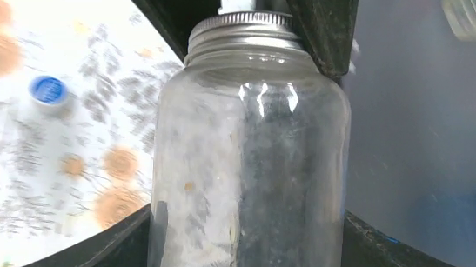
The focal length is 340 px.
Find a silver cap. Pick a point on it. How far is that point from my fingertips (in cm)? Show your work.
Where the fingertips would meet: pixel (245, 211), depth ≈ 14.9 cm
Silver cap: pixel (238, 30), depth ≈ 10.5 cm
Forward = object depth − fingertip depth = 10.5 − 14.9 = -4.4 cm
Right of the fingertips ≈ -0.2 cm
Down from the fingertips ≈ -6.1 cm
Distance = √(forward² + right² + down²) = √((-4.4)² + (-0.2)² + (-6.1)²) = 7.5 cm
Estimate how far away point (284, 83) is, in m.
0.101
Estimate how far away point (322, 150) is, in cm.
10.3
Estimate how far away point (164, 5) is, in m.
0.125
